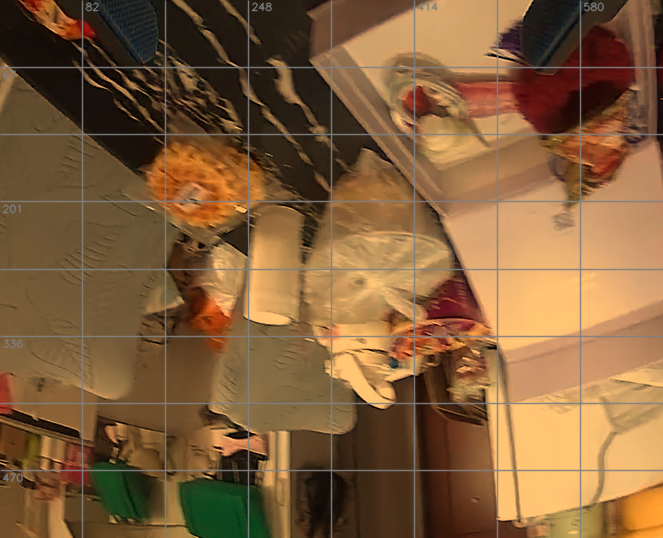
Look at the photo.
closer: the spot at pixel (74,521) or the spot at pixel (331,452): The spot at pixel (74,521).
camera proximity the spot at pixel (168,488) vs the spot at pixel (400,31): The spot at pixel (400,31).
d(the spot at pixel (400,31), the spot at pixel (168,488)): 2.56 metres.
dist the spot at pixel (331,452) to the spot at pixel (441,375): 1.60 metres.
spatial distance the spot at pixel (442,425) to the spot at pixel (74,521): 3.11 metres.
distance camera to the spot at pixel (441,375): 1.14 metres.
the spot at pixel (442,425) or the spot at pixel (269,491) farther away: The spot at pixel (442,425).
